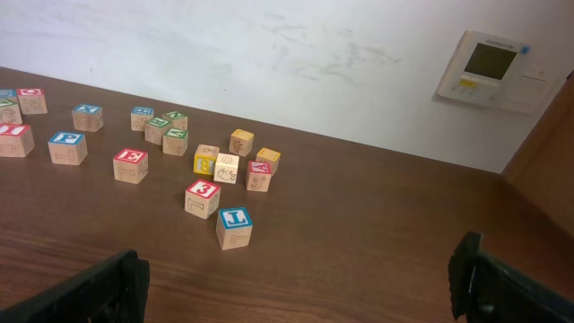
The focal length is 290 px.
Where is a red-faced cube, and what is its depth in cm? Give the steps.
Location: (130, 161)
Opposite edges: (130, 148), (130, 182)
Apparent size = 182 - 148 = 34 px
Physical size ≈ 4.3 cm
Distance = focal length · physical size / apparent size = 290 · 4.3 / 34 = 36.7 cm
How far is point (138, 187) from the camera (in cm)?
36.0
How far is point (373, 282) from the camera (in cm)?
31.7
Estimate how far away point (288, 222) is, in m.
0.371
